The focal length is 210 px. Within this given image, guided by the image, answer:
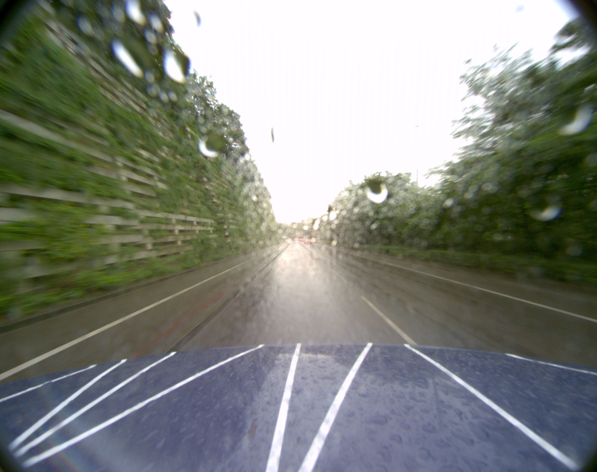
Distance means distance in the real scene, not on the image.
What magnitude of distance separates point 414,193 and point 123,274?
1475 centimetres

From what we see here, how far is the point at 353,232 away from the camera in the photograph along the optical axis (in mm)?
25670

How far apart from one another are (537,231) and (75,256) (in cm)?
1438

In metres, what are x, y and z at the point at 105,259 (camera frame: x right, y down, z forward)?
(-5.59, 0.62, 6.02)

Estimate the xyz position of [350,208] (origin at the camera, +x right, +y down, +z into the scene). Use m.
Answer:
(5.63, -3.29, 22.99)

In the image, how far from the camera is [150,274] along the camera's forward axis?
668 cm

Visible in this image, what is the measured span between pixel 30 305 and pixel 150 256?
5093 mm

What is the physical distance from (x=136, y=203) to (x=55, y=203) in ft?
8.67

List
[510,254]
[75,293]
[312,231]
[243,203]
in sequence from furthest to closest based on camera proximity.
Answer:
[312,231] → [243,203] → [510,254] → [75,293]

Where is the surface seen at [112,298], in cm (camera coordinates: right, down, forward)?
(-449, 143, 504)

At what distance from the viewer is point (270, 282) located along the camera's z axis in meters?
7.94

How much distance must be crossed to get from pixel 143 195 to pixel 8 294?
24.6 feet

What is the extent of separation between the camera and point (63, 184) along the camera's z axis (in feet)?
17.6

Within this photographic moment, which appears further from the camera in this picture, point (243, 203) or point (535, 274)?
point (243, 203)

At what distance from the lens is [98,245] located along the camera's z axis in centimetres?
578

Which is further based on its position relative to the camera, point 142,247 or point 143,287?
point 142,247

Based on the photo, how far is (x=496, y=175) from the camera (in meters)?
5.90

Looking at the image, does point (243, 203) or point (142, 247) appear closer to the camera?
point (142, 247)

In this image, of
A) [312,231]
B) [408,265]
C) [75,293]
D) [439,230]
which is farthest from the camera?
[312,231]

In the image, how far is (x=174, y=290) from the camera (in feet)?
20.4

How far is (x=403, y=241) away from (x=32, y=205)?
57.2 feet

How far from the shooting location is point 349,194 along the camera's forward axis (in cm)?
2255

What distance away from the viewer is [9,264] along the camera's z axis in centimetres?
416
